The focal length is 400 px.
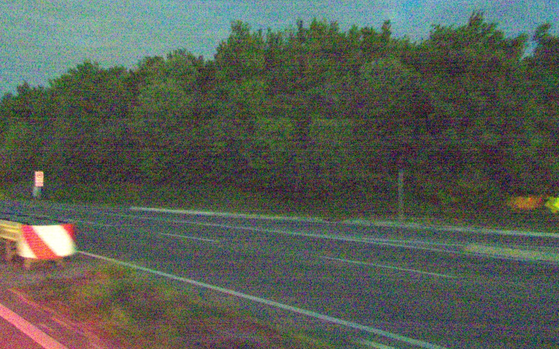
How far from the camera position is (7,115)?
72596mm

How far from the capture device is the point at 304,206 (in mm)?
24552

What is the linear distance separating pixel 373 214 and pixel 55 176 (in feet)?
132

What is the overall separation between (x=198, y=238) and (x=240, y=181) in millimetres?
16526

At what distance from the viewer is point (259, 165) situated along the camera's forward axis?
2615 centimetres

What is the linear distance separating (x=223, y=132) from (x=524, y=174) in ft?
58.7

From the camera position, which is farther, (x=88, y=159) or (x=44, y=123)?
(x=44, y=123)

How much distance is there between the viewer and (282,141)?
2703 cm

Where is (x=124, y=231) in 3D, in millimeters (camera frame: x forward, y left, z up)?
(12268, 4912, -1770)

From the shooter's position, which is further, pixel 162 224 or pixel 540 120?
pixel 540 120

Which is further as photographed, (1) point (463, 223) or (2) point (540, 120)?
(2) point (540, 120)

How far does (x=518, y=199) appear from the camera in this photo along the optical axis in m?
21.6

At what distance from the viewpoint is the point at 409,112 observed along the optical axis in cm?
2389

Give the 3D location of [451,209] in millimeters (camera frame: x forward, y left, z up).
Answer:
(22061, -9327, -1851)

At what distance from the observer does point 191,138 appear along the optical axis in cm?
3132

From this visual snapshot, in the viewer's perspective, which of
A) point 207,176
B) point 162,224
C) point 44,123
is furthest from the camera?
point 44,123

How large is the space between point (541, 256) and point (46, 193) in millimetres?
49295

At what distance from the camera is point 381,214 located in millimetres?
22576

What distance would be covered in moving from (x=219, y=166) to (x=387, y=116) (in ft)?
39.8

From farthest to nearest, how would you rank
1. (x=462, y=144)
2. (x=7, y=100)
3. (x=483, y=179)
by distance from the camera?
(x=7, y=100), (x=483, y=179), (x=462, y=144)

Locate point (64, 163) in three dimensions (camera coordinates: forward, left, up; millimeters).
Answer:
(43777, 24500, 1252)

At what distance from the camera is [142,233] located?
1187cm

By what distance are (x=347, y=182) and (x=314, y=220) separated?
260 inches
